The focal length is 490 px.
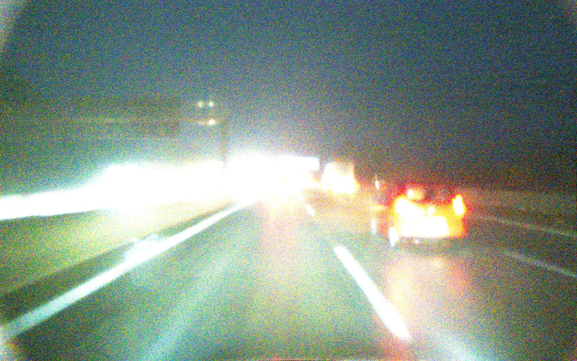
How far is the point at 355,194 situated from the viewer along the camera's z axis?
63385 millimetres

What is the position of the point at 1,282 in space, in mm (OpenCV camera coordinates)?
(-3818, 1311, 6355)

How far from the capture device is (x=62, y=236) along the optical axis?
332 inches

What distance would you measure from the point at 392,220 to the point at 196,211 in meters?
10.8

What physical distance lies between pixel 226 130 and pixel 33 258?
32417mm

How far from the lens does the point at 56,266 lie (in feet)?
25.6

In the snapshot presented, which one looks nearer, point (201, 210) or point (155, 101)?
point (201, 210)

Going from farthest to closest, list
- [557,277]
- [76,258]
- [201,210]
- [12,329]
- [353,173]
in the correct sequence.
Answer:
[353,173] → [201,210] → [76,258] → [557,277] → [12,329]

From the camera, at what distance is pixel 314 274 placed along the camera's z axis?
8.00 m

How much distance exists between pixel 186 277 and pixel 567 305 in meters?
5.35

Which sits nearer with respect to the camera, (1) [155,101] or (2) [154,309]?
(2) [154,309]

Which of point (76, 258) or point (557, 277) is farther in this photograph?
point (76, 258)

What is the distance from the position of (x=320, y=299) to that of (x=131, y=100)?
37486mm

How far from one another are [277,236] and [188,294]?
6320 mm

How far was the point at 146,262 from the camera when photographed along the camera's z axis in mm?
9154

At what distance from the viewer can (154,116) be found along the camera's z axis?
39.4m

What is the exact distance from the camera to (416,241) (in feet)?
31.1

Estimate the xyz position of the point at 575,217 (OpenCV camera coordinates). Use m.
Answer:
(11.79, 1.60, 20.26)

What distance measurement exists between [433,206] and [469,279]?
2.17 meters

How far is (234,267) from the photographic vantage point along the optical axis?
8.45 metres

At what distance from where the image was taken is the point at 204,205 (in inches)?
894

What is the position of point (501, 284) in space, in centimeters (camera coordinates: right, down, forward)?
(313, 153, 729)

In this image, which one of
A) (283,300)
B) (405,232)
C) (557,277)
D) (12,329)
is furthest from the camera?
(405,232)
